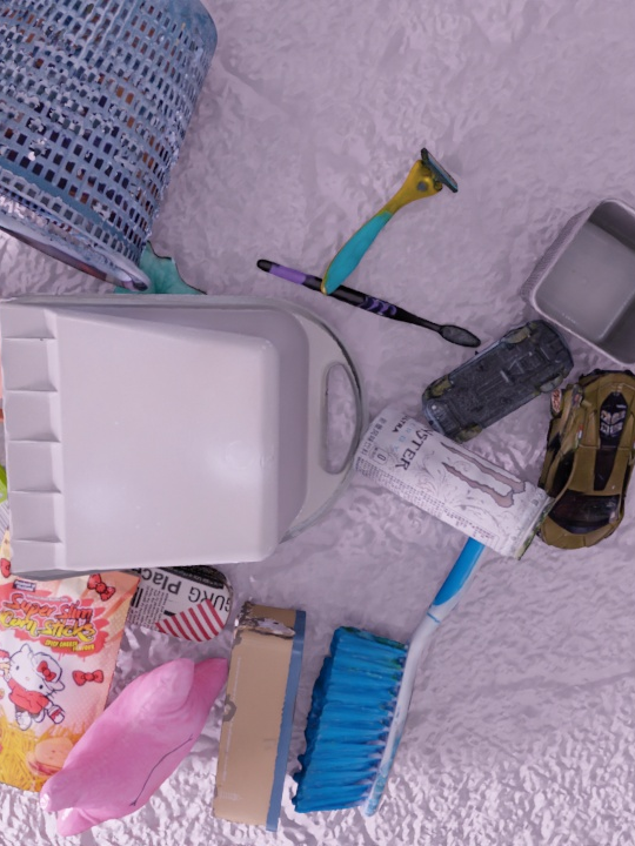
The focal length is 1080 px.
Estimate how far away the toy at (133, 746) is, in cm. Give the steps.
Edge pixels: (215, 657), (58, 835)
True size across the line of sight ~ 19.3 cm
Apparent size = sqrt((215 - 58)**2 + (835 - 657)**2) = 237 px
Distance from the camera = focal length * true size / apparent size = 1080 * 19.3 / 237 = 87.9 cm
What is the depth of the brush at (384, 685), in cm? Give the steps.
Edge pixels: (474, 538), (362, 810)
True size across the line of sight ~ 23.9 cm
Apparent size = sqrt((474 - 362)**2 + (810 - 538)**2) = 294 px
Distance from the camera = focal length * true size / apparent size = 1080 * 23.9 / 294 = 87.8 cm
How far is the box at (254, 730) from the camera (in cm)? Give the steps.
Edge pixels: (273, 606), (242, 823)
True size across the line of sight ~ 18.1 cm
Apparent size = sqrt((273 - 242)**2 + (823 - 606)**2) = 219 px
Distance from the camera = focal length * true size / apparent size = 1080 * 18.1 / 219 = 89.3 cm
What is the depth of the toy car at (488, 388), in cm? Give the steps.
Edge pixels: (428, 422), (564, 340)
True size across the line of sight ~ 12.3 cm
Apparent size = sqrt((564 - 428)**2 + (422 - 340)**2) = 159 px
Distance from the camera = focal length * true size / apparent size = 1080 * 12.3 / 159 = 83.5 cm
